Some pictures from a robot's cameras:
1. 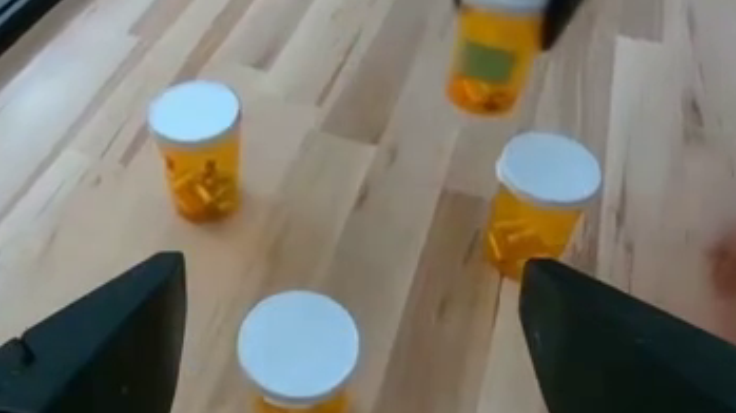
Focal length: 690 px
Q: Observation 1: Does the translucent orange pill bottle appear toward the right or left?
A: left
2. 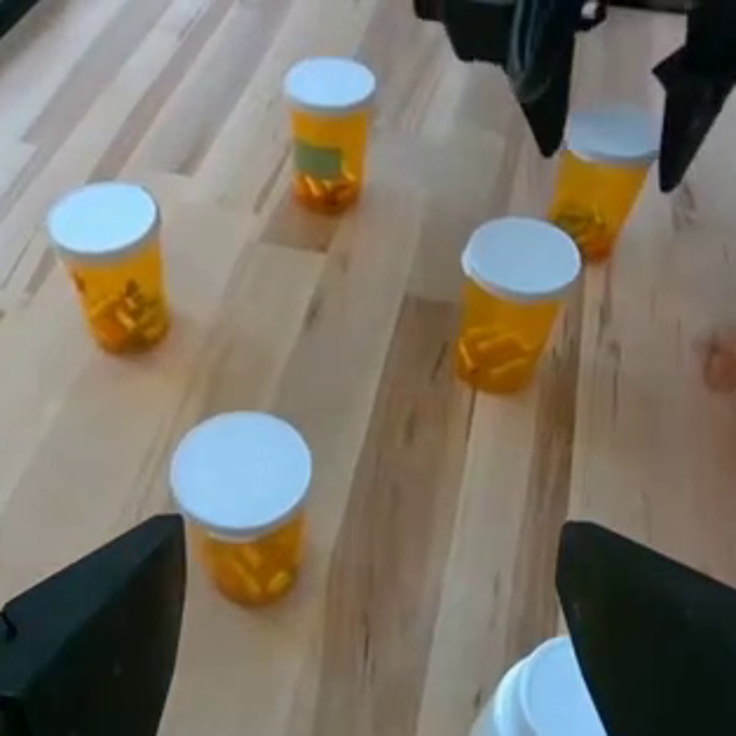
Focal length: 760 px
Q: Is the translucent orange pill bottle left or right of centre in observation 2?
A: right
